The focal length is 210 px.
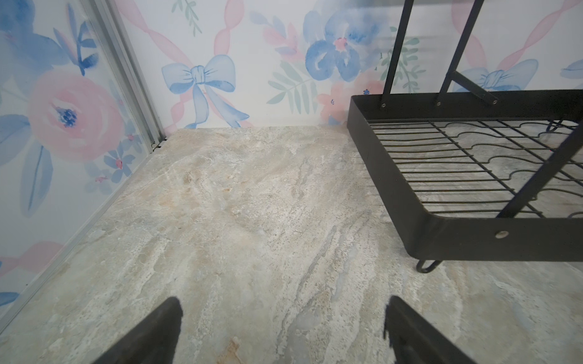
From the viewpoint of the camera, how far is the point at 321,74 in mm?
412

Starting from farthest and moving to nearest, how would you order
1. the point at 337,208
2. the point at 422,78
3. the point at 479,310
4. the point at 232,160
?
the point at 422,78 → the point at 232,160 → the point at 337,208 → the point at 479,310

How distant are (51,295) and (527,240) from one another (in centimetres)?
41.7

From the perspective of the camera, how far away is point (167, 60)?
0.394 meters

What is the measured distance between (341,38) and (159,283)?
1.426 ft

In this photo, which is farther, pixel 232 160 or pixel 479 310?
pixel 232 160

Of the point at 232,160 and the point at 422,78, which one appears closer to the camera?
the point at 232,160

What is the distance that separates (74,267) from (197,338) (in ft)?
0.527

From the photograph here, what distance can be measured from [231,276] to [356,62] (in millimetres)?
399

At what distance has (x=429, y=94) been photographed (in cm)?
37.9

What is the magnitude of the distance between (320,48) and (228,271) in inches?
14.87

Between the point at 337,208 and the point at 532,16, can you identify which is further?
the point at 532,16

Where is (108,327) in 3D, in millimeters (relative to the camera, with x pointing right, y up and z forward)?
(-153, -114, 168)

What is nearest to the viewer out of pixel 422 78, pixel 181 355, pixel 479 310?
pixel 181 355

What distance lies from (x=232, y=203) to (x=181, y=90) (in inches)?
11.33

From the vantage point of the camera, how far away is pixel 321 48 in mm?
388

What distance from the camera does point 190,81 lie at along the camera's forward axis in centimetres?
41.4

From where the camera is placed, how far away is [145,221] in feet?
0.837

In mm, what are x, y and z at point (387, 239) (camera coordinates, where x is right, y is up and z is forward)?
(104, -59, 233)

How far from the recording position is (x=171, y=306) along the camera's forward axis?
0.083m

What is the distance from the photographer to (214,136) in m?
0.420

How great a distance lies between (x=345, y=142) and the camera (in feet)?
1.299

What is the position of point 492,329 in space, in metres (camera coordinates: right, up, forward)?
(0.158, -0.109, 0.169)
